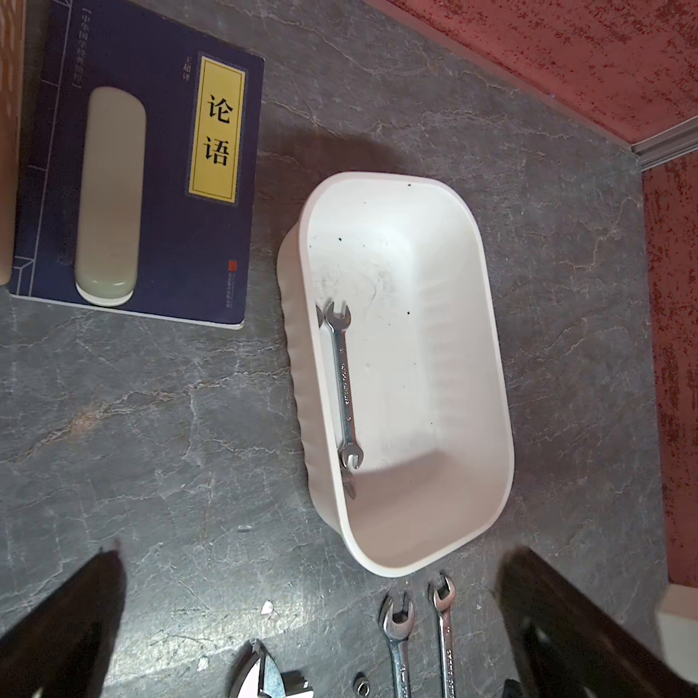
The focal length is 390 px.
Input: How far does the wrench seen at column 395, row 623 sit to either side of the jaws? Roughly is fine. Tell me briefly.
Output: That's 7 cm to the right.
Input: How far in front of the tool tip does the wrench seen at column 395, row 623 sit along the tool axis, ignoring sideways offset? Roughly is fine. Tell me briefly.
Output: Looks like 13 cm.
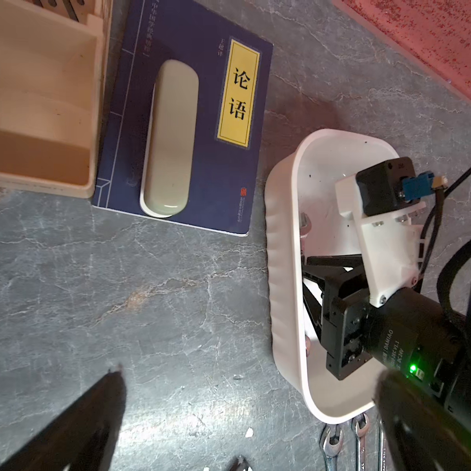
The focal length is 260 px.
Input: How far does the wrench seen at column 358, row 426 sit to either side of the jaws? Roughly is fine. Tell me briefly.
Output: That's 13 cm to the right.
Input: How far in front of the tool tip does the wrench seen at column 358, row 426 sit along the tool axis, ignoring sideways offset? Roughly is fine. Tell me briefly.
Output: Looks like 13 cm.
